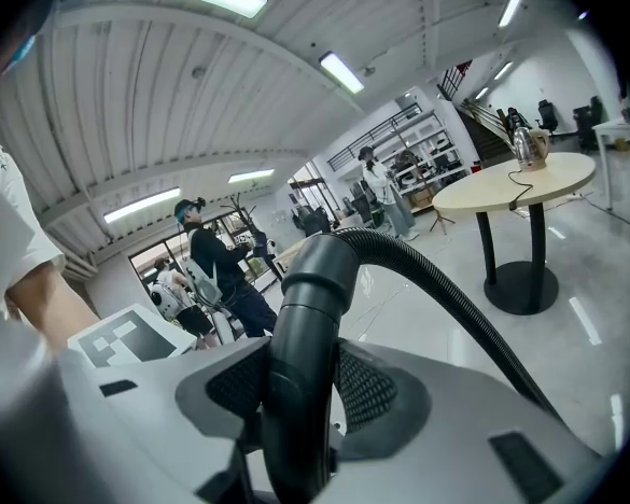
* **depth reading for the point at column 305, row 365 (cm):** 8
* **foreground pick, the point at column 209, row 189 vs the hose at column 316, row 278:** hose at column 316, row 278
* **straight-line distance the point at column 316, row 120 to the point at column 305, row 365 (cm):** 406
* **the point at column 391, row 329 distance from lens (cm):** 115
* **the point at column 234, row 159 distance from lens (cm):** 260
